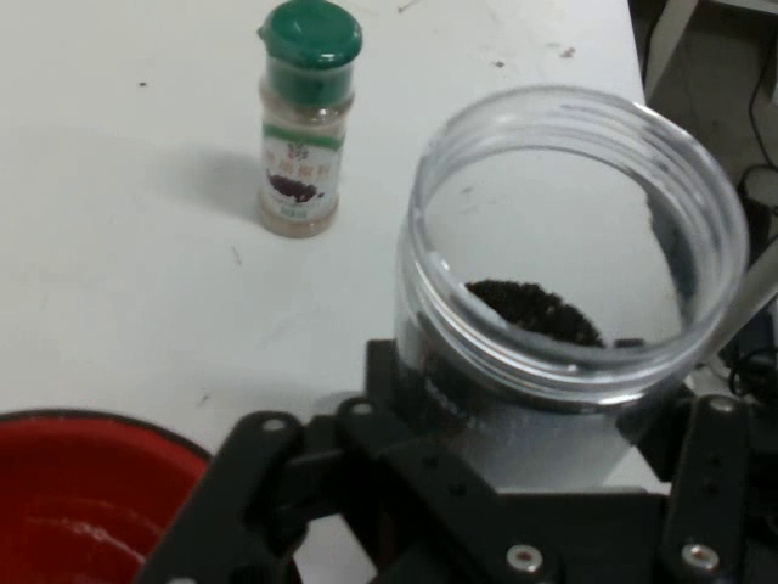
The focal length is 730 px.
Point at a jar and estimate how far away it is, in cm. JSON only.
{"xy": [311, 37], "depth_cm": 26.6}
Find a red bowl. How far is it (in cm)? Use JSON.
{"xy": [95, 486], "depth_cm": 22.7}
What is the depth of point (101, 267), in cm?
32.1
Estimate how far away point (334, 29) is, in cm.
27.1
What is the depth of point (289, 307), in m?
0.322
